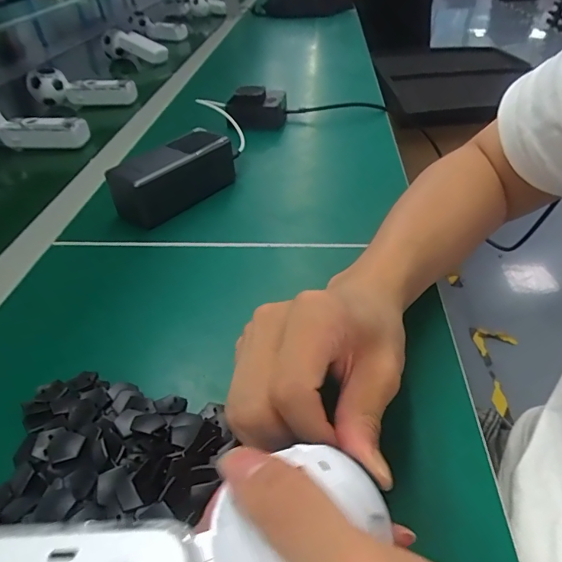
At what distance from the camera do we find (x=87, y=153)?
638mm

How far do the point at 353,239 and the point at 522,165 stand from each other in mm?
458

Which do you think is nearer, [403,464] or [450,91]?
[403,464]

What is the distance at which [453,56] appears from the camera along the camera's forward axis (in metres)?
1.469

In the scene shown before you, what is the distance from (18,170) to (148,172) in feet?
1.147

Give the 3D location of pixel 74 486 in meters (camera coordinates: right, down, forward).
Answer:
(-0.105, 0.105, 0.219)

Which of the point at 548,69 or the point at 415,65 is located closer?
the point at 548,69

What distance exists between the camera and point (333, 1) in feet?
4.306

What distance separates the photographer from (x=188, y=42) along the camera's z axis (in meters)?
1.223

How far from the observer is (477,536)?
20.1cm

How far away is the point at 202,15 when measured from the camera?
4.812 feet

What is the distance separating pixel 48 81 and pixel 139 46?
0.420 metres

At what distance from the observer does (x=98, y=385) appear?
11.08 inches

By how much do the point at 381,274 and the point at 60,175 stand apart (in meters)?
0.590

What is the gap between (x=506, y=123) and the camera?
1.025 feet

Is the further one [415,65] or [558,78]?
[415,65]

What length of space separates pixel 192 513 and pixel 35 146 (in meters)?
0.598

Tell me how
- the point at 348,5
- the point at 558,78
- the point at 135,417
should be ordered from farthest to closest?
the point at 348,5 → the point at 558,78 → the point at 135,417

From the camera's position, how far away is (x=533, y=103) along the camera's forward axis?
0.966 ft

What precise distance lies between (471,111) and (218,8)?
1004 mm

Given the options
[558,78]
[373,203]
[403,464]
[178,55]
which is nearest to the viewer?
[403,464]

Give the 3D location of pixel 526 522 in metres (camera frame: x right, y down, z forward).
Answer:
(0.173, 0.170, 0.302)

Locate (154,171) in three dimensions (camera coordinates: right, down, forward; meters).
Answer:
(-0.120, -0.104, 0.409)
